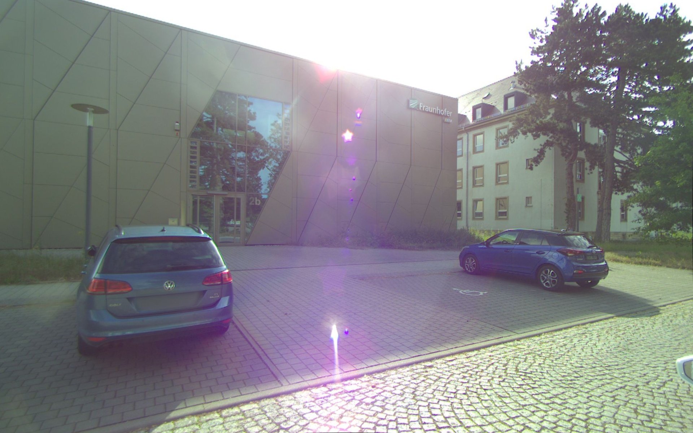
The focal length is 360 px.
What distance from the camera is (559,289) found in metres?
8.78

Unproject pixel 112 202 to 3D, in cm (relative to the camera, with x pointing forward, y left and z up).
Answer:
(1521, 1014, 67)

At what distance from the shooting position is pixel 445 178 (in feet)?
82.6

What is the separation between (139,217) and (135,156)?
2.59m

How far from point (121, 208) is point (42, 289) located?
9231 millimetres

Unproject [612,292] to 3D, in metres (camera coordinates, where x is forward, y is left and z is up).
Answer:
(8.55, -6.34, -1.69)

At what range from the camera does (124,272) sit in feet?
12.2

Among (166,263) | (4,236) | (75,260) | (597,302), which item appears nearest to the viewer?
(166,263)

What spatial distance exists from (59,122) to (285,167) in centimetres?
960

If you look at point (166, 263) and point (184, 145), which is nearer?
point (166, 263)

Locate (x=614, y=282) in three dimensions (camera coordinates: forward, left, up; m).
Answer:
(9.80, -7.32, -1.69)

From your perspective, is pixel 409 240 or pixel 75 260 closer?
pixel 75 260

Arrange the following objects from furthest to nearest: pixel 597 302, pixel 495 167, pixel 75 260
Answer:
pixel 495 167
pixel 75 260
pixel 597 302

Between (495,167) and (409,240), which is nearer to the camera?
(409,240)

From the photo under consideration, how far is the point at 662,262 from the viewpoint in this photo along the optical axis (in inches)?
574

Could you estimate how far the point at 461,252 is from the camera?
11436 mm

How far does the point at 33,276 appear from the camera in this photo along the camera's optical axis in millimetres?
7972

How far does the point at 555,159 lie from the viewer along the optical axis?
31689 mm

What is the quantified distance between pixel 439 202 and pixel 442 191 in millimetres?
815

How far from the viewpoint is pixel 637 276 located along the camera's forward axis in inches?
434

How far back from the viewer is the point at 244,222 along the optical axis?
18059mm

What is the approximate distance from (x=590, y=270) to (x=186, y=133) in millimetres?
16512

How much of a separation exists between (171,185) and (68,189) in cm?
378
